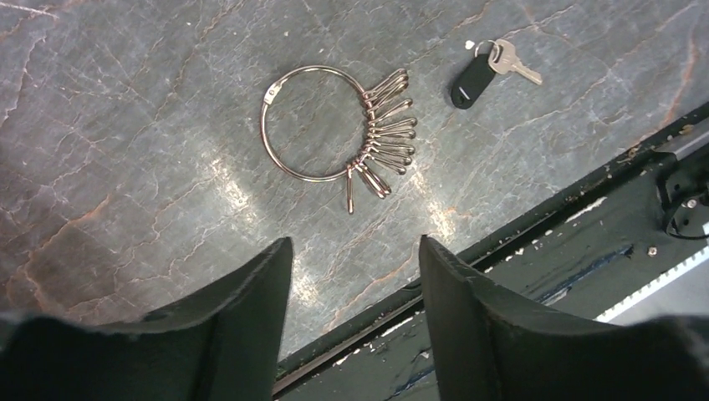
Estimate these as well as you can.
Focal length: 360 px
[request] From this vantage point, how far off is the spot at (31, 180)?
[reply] 23.8 cm
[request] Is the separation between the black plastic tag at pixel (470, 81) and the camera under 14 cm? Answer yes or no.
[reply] no
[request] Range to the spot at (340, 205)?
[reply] 28.3 cm
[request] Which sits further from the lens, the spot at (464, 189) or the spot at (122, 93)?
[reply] the spot at (464, 189)
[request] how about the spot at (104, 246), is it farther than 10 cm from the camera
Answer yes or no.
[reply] yes
